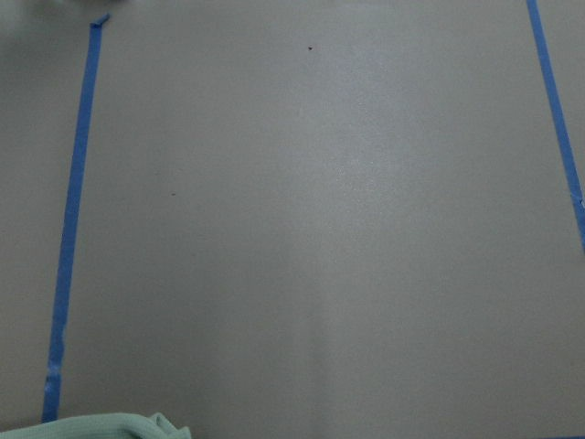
Input: Work out how far point 147,95 is from the camera's viewpoint. Reply in plain English.
Output: From the lens, point 147,95 is about 348 mm away.
Input: Give me the depth of point 534,78. Reply in plain English.
Output: From the viewpoint of this photo, point 534,78 is 379 mm away.
Input: Distance from camera to point 79,193: does it exceed 140 mm? Write 1 for yes and 0 for no.
Output: 1
